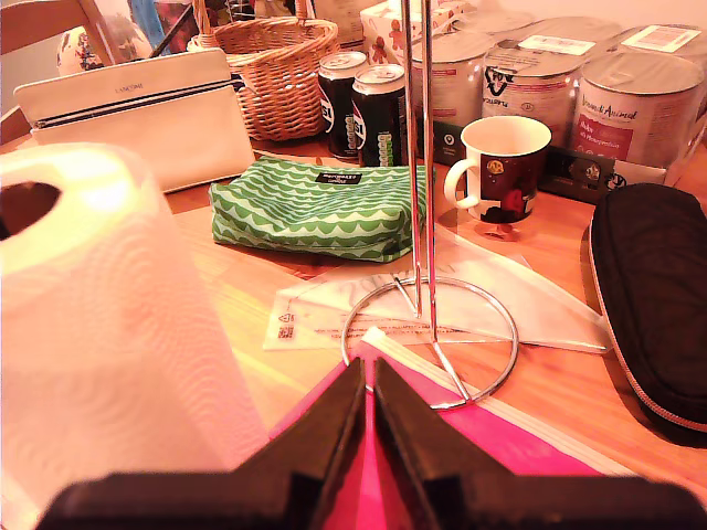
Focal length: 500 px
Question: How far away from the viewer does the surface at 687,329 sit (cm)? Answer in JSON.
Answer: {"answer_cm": 32.1}

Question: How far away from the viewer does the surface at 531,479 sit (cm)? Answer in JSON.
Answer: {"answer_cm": 5.7}

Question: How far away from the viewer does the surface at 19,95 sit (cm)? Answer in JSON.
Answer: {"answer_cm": 49.7}

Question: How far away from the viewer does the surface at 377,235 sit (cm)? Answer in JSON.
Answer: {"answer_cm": 44.1}

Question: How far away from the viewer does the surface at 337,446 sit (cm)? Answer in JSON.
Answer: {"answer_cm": 8.6}

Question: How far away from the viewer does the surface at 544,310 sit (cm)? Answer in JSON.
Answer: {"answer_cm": 40.2}

